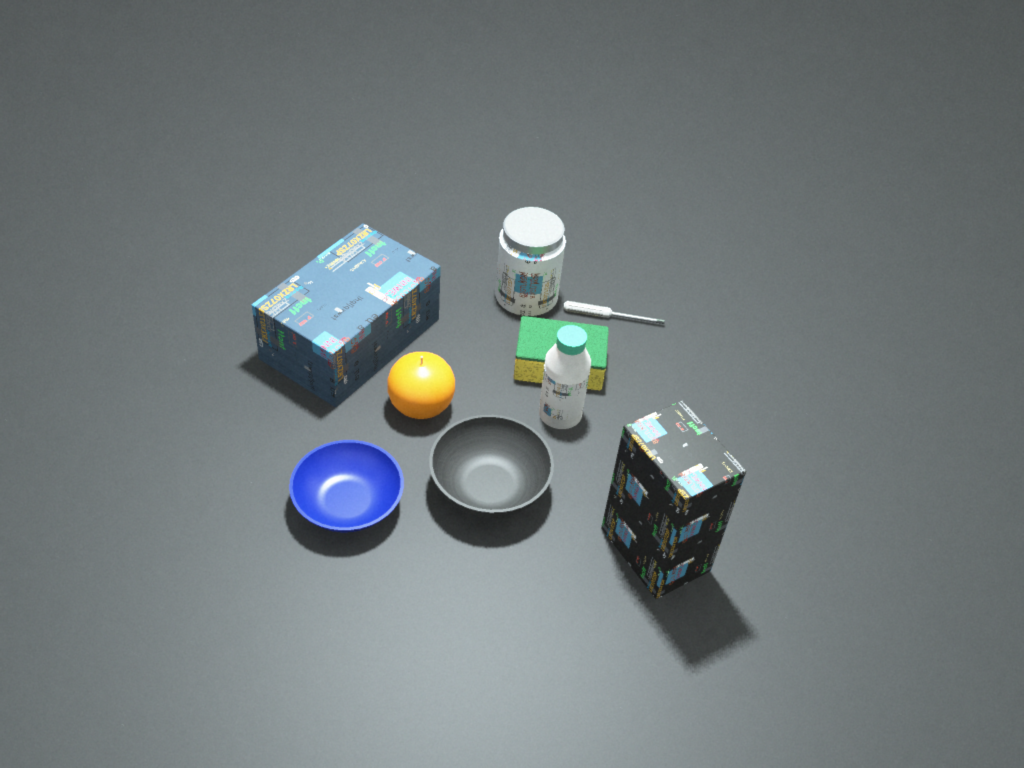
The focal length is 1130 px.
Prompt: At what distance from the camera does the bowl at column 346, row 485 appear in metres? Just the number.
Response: 1.136

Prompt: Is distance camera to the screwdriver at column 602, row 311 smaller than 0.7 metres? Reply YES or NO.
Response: NO.

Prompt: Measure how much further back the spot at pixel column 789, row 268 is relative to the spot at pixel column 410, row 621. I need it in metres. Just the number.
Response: 0.378

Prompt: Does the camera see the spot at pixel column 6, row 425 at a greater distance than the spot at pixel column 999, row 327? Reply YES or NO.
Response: NO.

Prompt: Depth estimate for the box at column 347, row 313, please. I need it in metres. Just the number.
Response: 1.189

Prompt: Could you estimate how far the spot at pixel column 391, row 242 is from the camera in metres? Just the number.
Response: 1.271

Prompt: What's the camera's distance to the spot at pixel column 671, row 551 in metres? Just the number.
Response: 1.016

